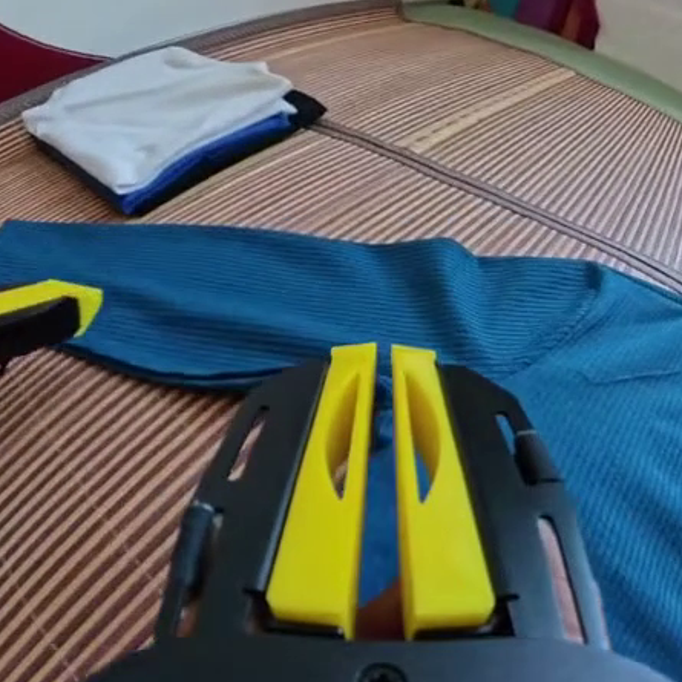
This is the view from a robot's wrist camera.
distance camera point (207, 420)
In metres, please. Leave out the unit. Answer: 0.318
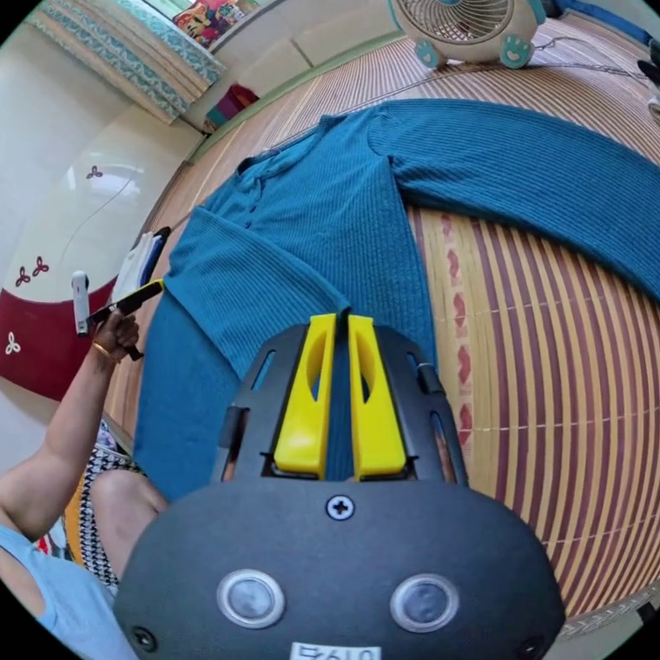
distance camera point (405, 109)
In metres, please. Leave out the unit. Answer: 0.286
